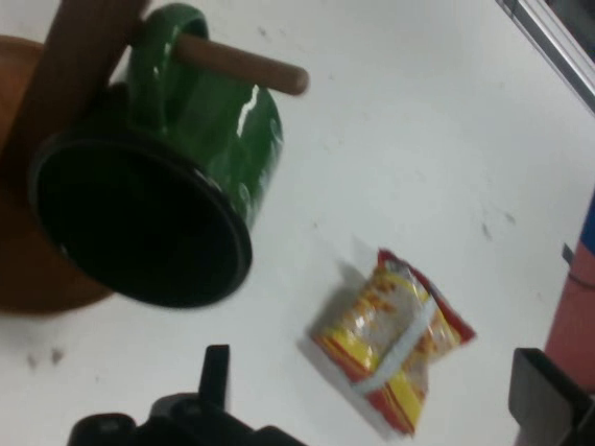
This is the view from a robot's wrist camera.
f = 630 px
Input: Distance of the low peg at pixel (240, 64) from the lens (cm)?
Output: Along the camera's viewing axis, the low peg at pixel (240, 64) is 21 cm out.
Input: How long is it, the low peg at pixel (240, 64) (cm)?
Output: Along its longest axis, the low peg at pixel (240, 64) measures 5 cm.
